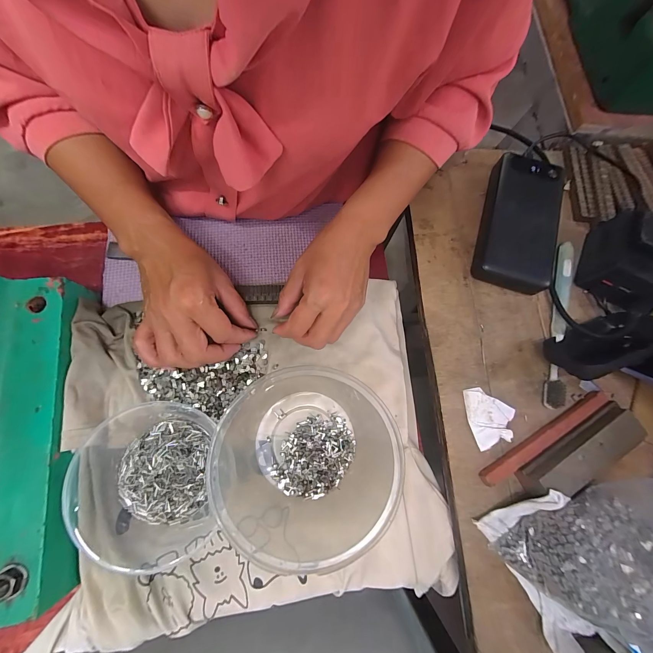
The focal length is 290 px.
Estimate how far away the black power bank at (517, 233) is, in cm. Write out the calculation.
Opposite edges: (534, 158), (506, 289)
Physical size across the view ≈ 14.4 cm
Size in the image = √((534 - 506)² + (289 - 158)²) = 134 px
Depth = focal length × physical size / size in the image = 290 × 14.4 / 134 = 31.2 cm
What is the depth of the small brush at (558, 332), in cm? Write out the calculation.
Opposite edges: (564, 242), (553, 409)
Physical size across the view ≈ 17.3 cm
Size in the image = √((564 - 553)² + (409 - 242)²) = 167 px
Depth = focal length × physical size / size in the image = 290 × 17.3 / 167 = 30.0 cm
